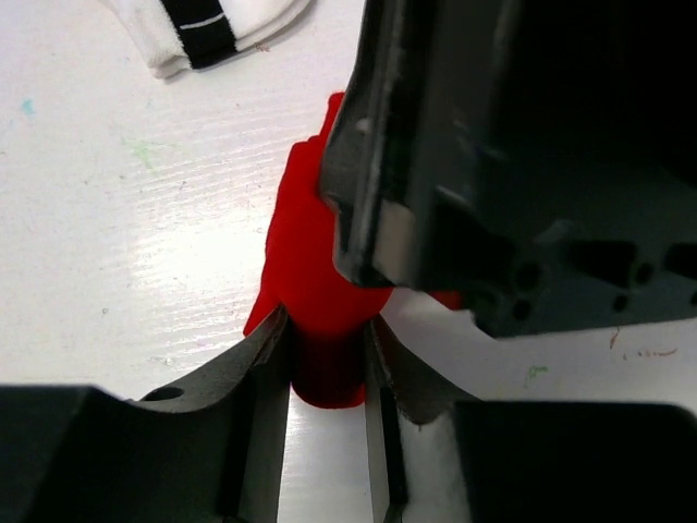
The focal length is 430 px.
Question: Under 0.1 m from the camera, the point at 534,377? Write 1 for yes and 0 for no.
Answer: 0

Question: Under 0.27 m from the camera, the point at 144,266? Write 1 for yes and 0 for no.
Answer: 1

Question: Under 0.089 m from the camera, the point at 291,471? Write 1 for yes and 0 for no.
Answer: 0

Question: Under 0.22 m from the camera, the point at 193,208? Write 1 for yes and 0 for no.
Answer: 1

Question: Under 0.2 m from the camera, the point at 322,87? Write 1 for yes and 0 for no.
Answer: 1

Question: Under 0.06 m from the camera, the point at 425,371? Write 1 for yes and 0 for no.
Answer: 0

